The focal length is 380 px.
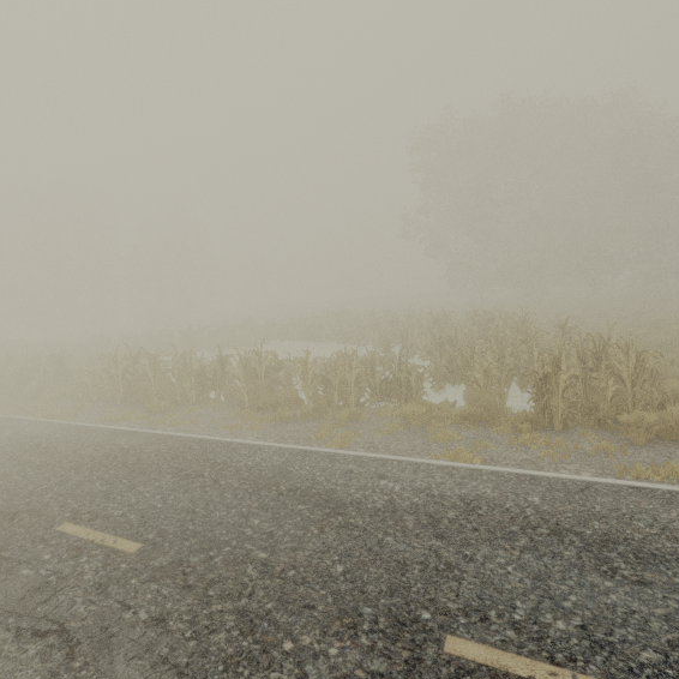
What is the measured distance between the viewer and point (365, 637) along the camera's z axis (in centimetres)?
359

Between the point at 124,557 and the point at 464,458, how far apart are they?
5587 mm

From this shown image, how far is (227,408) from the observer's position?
1227 cm

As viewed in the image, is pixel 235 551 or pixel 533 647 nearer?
pixel 533 647

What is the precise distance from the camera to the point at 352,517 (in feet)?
17.9

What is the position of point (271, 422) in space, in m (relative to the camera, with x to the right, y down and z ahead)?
(-1.84, 2.28, 10.51)

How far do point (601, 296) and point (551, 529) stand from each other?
33339mm

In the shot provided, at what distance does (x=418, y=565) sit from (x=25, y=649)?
410 centimetres

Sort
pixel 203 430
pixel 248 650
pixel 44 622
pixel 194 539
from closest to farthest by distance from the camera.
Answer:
pixel 248 650 < pixel 44 622 < pixel 194 539 < pixel 203 430

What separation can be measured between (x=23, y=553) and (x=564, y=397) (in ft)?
32.8

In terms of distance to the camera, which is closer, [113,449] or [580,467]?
[580,467]

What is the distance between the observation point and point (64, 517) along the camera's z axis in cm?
624

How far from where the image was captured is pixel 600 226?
3234 centimetres

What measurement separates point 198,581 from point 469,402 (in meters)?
7.89

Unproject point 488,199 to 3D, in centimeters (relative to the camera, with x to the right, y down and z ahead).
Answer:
(1137, -1061, 2896)

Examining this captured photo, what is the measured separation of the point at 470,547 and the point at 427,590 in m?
0.88

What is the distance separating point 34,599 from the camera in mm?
4551

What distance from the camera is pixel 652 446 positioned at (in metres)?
7.08

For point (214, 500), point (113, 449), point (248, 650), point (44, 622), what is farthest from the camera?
point (113, 449)

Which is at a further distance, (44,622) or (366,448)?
(366,448)
